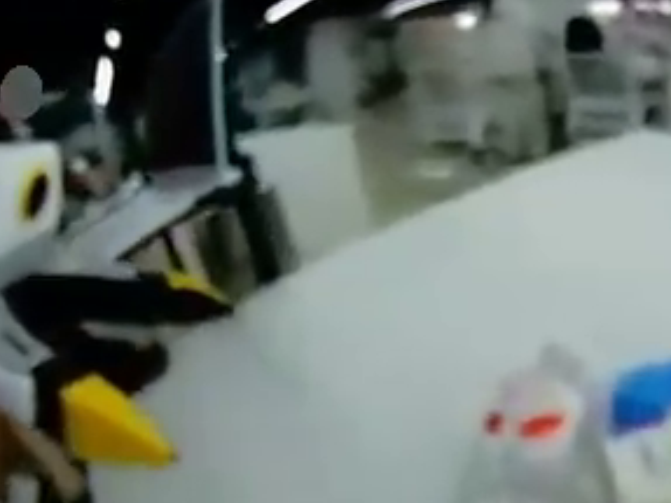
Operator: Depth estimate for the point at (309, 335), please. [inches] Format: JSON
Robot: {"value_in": 19.5}
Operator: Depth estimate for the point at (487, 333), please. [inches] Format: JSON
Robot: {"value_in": 15.8}
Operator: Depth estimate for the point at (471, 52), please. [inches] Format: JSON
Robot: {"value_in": 116.9}
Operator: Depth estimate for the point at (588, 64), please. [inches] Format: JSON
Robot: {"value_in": 97.5}
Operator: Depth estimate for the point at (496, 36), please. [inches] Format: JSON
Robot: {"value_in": 118.2}
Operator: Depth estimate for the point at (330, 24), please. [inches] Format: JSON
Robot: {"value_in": 183.3}
